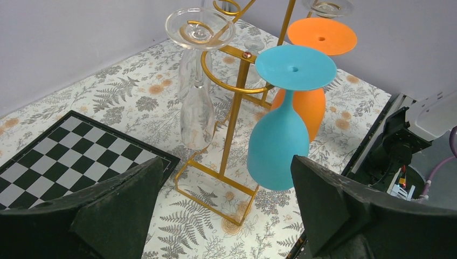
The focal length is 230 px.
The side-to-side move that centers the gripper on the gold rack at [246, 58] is 0.02m to the right.
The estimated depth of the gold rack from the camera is 0.23m.
